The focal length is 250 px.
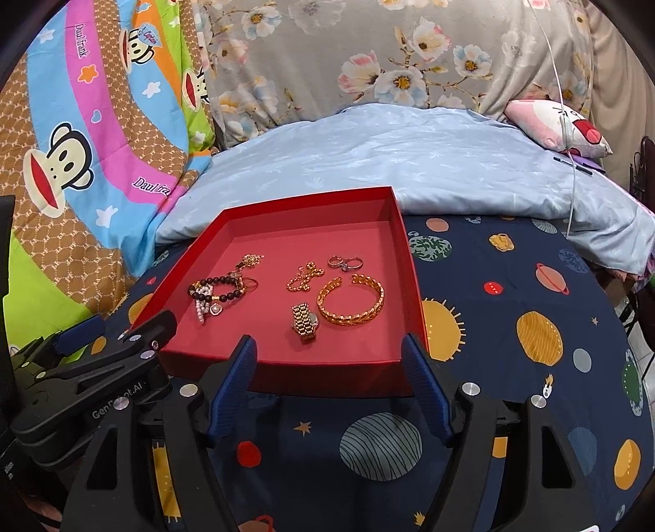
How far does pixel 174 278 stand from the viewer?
240 millimetres

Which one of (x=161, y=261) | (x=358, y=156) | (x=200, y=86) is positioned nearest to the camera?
(x=161, y=261)

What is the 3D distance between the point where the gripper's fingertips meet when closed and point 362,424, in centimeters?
6.2

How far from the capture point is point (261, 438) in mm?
142

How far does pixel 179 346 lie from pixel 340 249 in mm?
208

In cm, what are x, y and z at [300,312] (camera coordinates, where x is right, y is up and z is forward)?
(-2.3, -3.1, 20.9)

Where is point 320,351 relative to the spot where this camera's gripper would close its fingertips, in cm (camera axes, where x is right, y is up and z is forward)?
(-0.8, -2.3, 6.4)

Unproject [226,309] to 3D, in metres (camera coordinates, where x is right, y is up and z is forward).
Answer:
(-0.107, -0.035, 0.248)

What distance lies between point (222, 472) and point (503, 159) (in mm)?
670

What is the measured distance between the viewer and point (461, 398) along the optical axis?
68 millimetres

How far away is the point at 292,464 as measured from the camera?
4.95 inches

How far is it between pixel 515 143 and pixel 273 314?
33.27 inches

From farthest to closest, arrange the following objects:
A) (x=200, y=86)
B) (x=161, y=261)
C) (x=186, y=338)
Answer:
(x=200, y=86) > (x=161, y=261) > (x=186, y=338)

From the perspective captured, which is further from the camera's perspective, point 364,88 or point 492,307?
point 364,88

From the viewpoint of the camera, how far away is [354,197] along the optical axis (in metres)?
0.312

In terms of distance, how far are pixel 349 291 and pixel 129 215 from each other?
0.462 meters

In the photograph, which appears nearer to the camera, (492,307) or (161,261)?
(492,307)

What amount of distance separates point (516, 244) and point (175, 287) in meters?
0.402

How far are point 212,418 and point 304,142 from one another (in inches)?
31.31

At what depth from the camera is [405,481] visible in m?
0.106

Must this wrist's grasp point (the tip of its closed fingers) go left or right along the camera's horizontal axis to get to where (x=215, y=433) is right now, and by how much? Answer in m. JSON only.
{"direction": "left", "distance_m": 0.036}

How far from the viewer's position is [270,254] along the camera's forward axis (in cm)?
31.2

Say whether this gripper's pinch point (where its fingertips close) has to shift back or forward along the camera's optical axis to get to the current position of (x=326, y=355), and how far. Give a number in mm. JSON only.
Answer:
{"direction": "forward", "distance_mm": 60}

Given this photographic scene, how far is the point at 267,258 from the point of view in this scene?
1.009 ft

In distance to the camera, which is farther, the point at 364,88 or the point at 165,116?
the point at 364,88

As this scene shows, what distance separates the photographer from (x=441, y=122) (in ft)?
2.303

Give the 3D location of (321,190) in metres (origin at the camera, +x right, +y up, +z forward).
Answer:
(-0.012, 0.126, 0.364)
